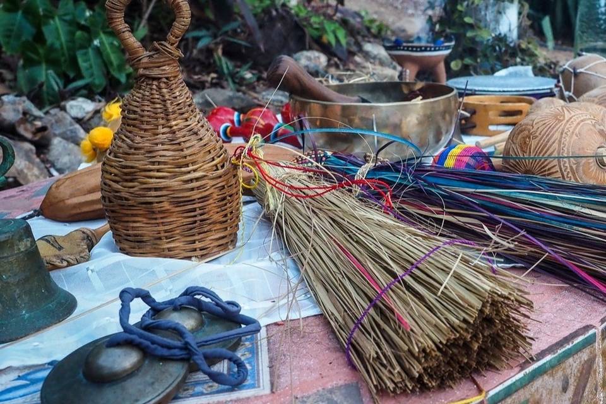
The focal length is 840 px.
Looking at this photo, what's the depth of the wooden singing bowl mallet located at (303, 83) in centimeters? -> 115.4
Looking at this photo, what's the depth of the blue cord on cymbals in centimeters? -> 78.4
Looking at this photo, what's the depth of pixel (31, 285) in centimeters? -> 86.7
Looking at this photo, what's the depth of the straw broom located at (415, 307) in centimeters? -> 79.5
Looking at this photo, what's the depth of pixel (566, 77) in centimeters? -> 156.9
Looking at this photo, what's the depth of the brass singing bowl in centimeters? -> 113.4
